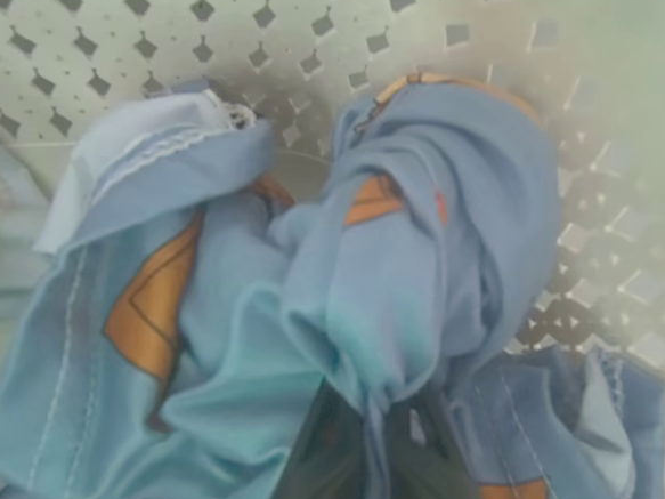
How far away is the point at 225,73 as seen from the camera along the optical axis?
14.0cm

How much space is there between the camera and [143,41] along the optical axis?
12.8 cm

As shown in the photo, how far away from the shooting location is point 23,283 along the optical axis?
0.159 meters

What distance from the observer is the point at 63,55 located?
0.130 m

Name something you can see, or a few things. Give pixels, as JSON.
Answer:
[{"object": "clothes", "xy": [392, 251]}]

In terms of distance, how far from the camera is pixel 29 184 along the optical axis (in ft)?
0.531

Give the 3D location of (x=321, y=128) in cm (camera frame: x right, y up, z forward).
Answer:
(-0.3, 3.2, 15.7)

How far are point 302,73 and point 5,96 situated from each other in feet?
0.224

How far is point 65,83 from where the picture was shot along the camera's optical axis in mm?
138

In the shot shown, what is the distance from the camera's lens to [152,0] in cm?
11.7

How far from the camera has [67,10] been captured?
0.389ft

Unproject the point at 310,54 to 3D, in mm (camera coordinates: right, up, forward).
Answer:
(-4, 43, 133)
